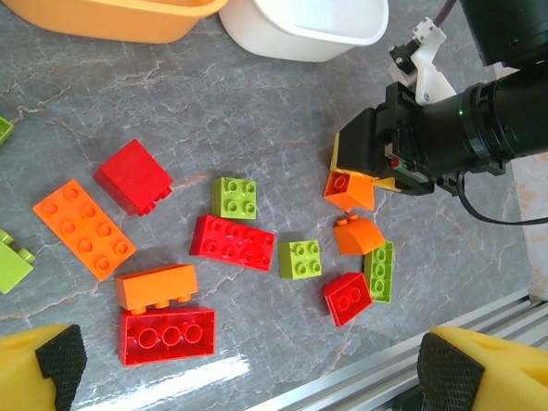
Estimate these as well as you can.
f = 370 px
Q: Would carrying the orange lego located at (349, 189) to the orange tub located at (112, 7) move it farther from the camera or closer to the camera?
(A) closer (B) farther
A: A
Q: In this photo, is the orange lego located at (349, 189) on the right or the left side of the gripper?
(A) left (B) right
A: B
Q: Which way do we move the orange tub located at (112, 7) to line it up with the gripper, right or left in the photo?
(A) right (B) left
A: A
Q: Moving the orange lego located at (349, 189) toward the red lego located at (165, 335): is that a move to the left or to the right in this view?
(A) right (B) left
A: B
Q: Would 180mm of travel straight ahead put the fingertips short of the red lego located at (165, 335)?
(A) No (B) Yes
A: A
